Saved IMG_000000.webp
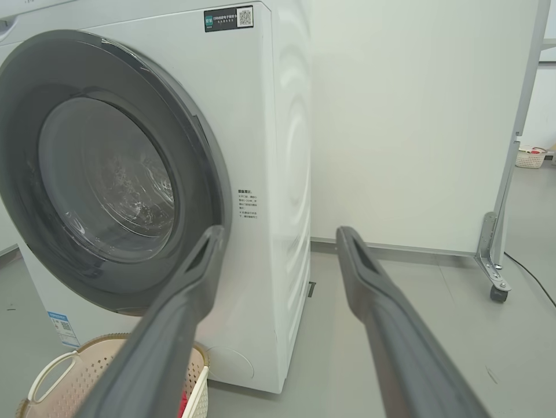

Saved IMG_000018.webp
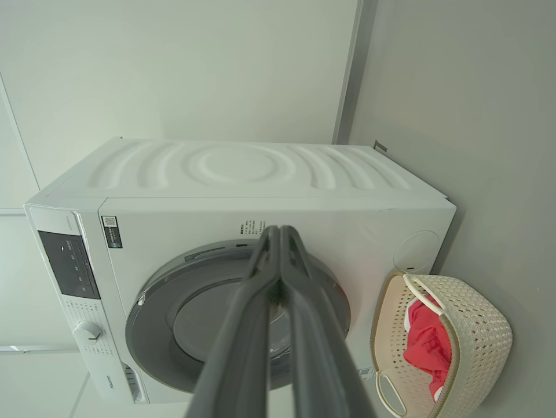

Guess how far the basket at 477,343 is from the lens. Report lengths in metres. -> 0.400
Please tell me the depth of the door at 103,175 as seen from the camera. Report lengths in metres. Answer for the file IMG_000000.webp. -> 0.543
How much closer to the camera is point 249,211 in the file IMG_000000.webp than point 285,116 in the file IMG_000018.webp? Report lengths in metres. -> 0.609
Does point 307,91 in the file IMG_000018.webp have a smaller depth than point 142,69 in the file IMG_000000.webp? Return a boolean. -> False
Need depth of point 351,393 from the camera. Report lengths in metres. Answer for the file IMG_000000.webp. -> 0.585
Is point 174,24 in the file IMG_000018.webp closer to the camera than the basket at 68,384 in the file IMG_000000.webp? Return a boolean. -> False
